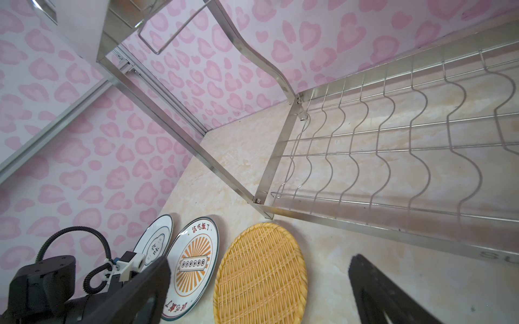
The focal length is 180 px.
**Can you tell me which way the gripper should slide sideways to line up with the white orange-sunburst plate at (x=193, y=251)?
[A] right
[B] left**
B

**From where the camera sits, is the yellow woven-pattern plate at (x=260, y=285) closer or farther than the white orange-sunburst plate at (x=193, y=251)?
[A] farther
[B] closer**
B

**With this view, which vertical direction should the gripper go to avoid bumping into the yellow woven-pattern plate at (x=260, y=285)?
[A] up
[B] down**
A

